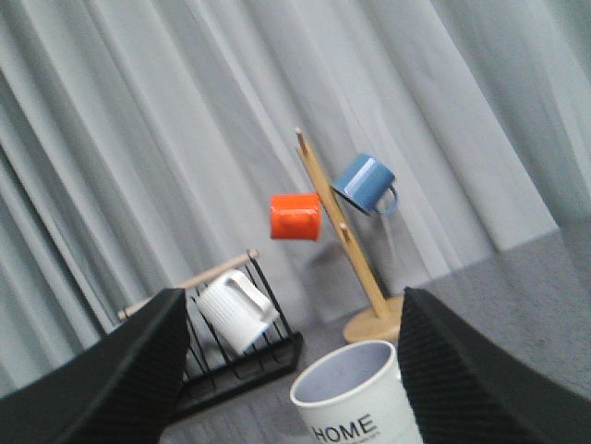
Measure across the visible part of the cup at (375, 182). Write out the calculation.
Actual size ≈ 7.3 cm
Edges: (355, 206), (387, 168)
Apparent size = sqrt((387 - 355)^2 + (206 - 168)^2) = 50 px
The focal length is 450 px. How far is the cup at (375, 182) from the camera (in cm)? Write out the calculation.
Depth = focal length * actual size / apparent size = 450 * 7.3 / 50 = 65.7 cm
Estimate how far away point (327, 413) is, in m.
0.299
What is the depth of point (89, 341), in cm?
87.6
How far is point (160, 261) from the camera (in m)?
0.834
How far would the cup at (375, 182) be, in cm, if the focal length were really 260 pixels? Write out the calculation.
Depth = focal length * actual size / apparent size = 260 * 7.3 / 50 = 38.0 cm
